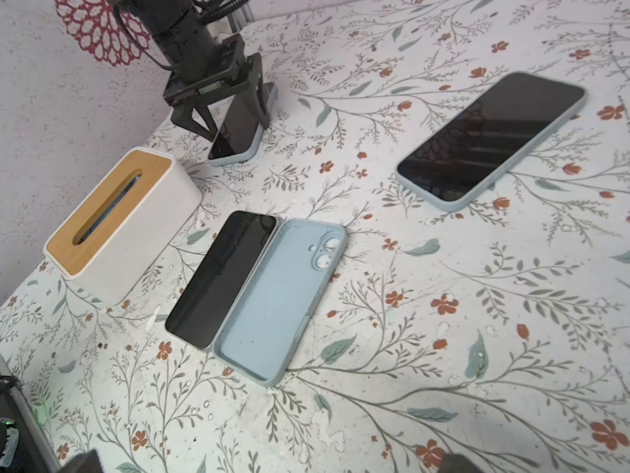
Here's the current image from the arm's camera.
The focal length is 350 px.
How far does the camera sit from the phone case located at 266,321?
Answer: Looks like 31.4 centimetres.
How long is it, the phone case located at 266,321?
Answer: Estimated 15.4 centimetres.
